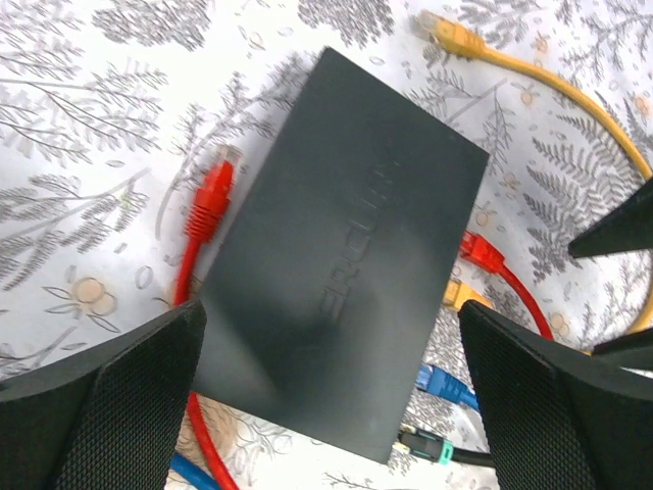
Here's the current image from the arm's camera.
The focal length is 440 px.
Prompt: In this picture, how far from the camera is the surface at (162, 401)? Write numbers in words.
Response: Eleven centimetres.

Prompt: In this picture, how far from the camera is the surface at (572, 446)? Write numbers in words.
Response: Eight centimetres.

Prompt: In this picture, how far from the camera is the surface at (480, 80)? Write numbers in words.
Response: Twenty-six centimetres.

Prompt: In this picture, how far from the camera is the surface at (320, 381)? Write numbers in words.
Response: Eighteen centimetres.

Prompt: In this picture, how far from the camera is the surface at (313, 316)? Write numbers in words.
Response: Eighteen centimetres.

